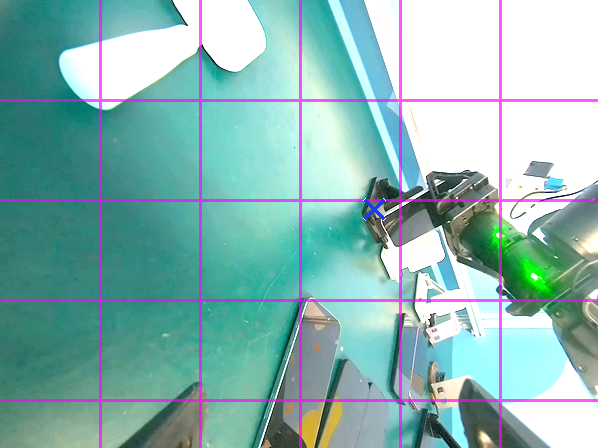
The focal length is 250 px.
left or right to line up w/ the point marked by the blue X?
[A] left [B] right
B

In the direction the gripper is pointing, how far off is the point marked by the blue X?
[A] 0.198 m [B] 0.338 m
B

